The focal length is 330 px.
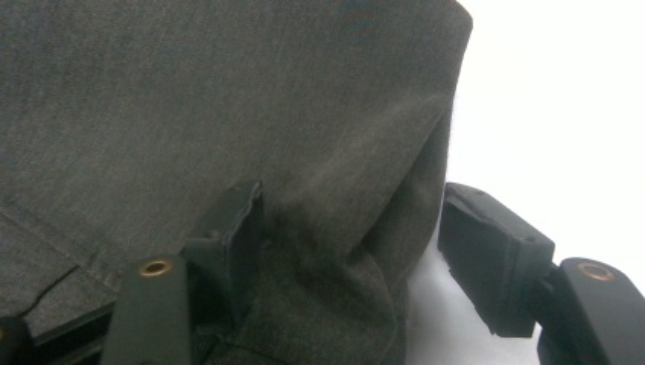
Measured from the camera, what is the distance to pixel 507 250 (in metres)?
0.071

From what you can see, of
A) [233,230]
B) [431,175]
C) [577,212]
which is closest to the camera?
[233,230]

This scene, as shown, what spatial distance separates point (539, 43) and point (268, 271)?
13.6 centimetres

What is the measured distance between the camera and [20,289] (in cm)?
10.3

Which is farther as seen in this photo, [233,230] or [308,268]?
[308,268]

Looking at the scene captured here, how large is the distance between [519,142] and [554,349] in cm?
8.4

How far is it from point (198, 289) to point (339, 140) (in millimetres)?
60

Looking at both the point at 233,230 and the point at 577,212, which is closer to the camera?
the point at 233,230

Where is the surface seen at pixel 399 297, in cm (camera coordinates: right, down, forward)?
(2.2, 3.3, 9.6)

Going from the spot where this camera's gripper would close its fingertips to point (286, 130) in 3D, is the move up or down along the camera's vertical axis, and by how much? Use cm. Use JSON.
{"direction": "up", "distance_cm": 2.4}

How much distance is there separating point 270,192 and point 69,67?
0.083 m

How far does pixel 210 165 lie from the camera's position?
111 mm

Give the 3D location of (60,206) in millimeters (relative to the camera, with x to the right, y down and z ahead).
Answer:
(-88, 8, 110)

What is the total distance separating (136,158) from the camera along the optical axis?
0.113 meters

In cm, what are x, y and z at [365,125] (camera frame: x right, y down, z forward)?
(1.3, -1.8, 10.2)

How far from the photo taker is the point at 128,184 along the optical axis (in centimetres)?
11.1

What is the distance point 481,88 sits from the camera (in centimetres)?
13.1

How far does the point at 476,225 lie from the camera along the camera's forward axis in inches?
3.14

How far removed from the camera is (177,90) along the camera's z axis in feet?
0.373

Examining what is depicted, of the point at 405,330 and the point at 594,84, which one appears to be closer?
the point at 405,330

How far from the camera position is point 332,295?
9.6cm

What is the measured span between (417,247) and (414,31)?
0.213ft

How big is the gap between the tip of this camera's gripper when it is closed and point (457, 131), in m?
0.055

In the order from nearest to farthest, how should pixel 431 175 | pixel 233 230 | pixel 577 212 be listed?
1. pixel 233 230
2. pixel 431 175
3. pixel 577 212

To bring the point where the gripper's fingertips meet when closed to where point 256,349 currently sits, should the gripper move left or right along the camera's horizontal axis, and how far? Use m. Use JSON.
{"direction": "left", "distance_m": 0.028}

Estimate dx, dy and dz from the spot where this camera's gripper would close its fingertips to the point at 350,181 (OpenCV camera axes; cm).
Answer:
(-0.1, -0.7, -1.9)

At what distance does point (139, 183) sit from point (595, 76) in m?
0.173
